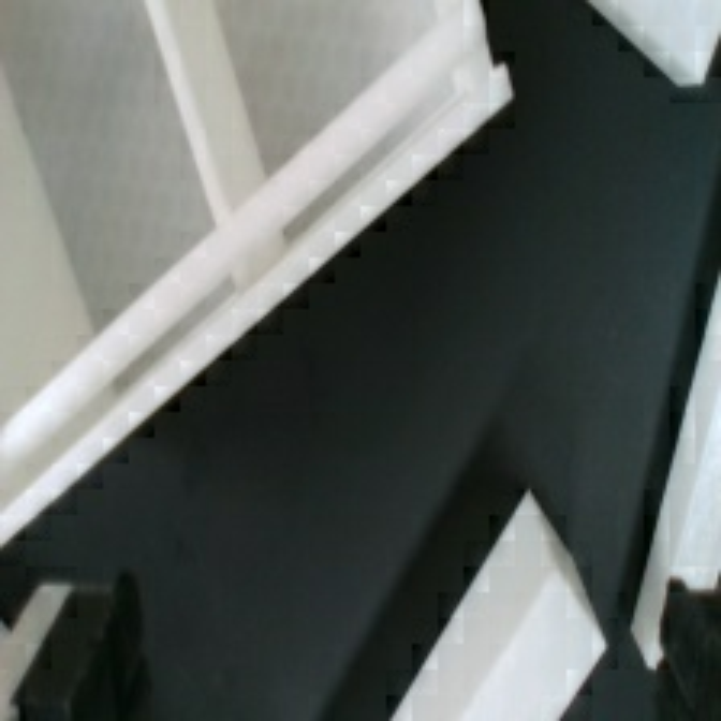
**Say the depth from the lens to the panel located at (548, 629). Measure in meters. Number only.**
0.143

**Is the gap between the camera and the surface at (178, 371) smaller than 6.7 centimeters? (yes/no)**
no

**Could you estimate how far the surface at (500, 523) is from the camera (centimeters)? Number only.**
17.2

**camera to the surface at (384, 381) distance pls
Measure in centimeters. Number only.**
16.7

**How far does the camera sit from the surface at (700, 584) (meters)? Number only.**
0.158

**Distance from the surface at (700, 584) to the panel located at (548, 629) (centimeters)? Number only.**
5.5

